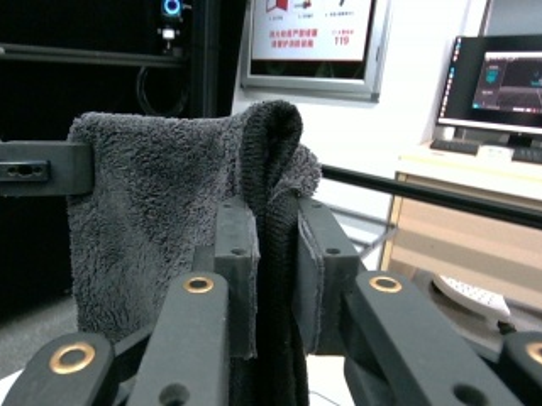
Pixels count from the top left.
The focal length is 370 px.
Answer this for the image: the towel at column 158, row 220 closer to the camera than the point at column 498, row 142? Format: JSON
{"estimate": true}

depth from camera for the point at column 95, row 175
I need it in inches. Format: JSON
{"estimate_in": 6.6}

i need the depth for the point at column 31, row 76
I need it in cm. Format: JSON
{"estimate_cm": 104.3}

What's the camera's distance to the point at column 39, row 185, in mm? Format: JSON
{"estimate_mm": 157}

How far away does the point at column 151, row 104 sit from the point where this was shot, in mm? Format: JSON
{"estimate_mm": 1446}

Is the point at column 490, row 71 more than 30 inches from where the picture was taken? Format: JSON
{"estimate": true}

